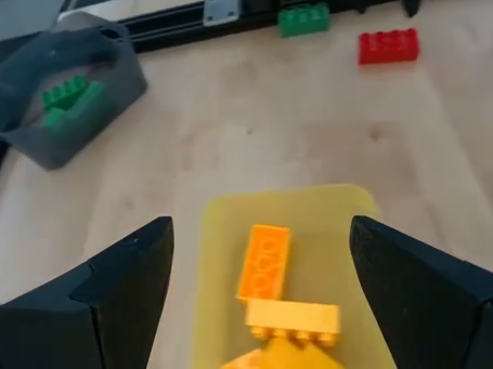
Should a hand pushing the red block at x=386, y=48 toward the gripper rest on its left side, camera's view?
No
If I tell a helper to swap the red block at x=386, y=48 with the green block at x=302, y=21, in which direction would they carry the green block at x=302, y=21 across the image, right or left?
Right
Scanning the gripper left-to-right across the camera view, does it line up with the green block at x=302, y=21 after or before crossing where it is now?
After
